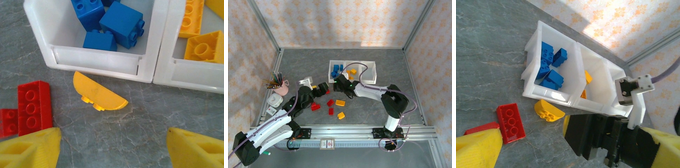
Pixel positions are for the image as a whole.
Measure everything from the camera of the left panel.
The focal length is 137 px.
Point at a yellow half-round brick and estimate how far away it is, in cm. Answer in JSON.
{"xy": [99, 94], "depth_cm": 13.9}
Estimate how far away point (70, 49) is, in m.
0.140
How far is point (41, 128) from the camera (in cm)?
15.6
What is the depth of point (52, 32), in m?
0.139
